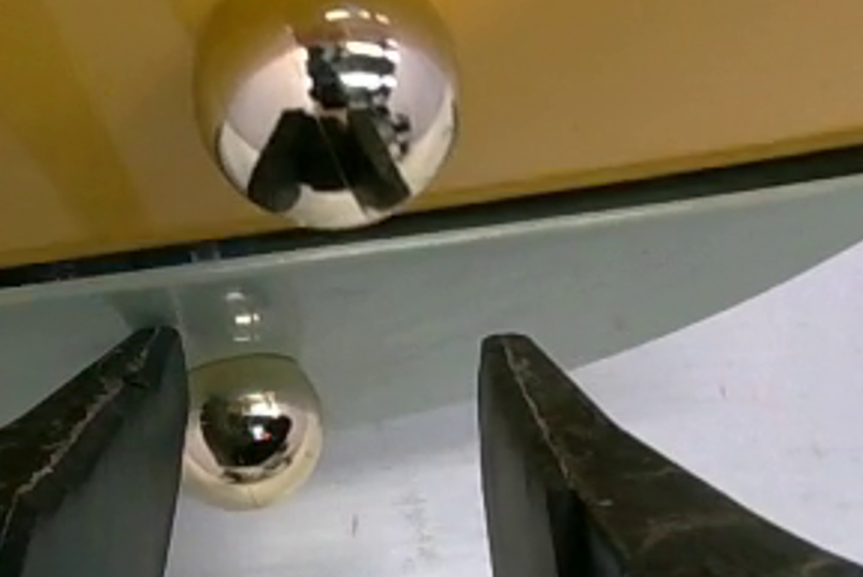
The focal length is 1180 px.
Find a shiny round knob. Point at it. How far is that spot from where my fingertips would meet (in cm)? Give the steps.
Where the fingertips would meet: at (326, 358), depth ≈ 14.9 cm
Shiny round knob: at (326, 79), depth ≈ 9.4 cm
Ahead = object depth - fingertip depth = 9.4 - 14.9 = -5.5 cm
Right of the fingertips ≈ 0.2 cm
Down from the fingertips ≈ -2.8 cm
Distance = √(ahead² + right² + down²) = √((-5.5)² + 0.2² + (-2.8)²) = 6.2 cm
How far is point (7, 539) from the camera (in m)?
0.09
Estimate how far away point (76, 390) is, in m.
0.12
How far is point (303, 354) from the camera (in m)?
0.17
